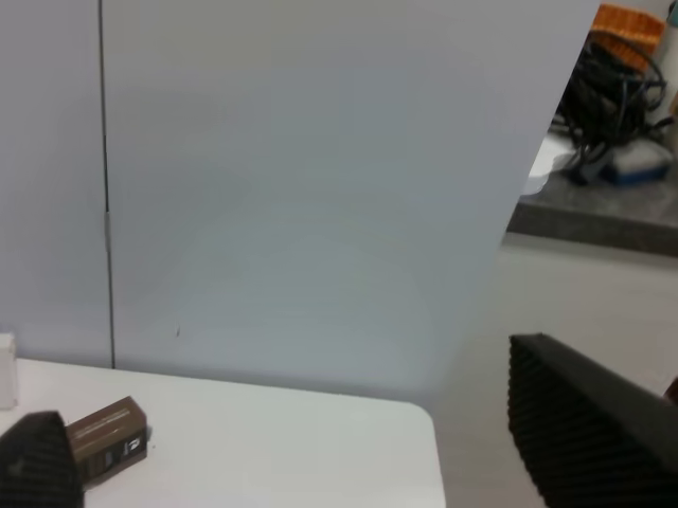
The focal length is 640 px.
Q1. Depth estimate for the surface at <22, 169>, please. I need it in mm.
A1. 535 mm from the camera.

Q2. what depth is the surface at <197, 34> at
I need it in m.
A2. Depth: 0.452 m.

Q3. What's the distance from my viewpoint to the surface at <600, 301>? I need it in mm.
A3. It's 679 mm away.

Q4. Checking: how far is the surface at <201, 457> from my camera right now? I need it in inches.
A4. Depth: 23.4 in.

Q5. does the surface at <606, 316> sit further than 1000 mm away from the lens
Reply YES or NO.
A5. NO

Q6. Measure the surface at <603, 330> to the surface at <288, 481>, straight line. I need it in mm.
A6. Just about 377 mm.

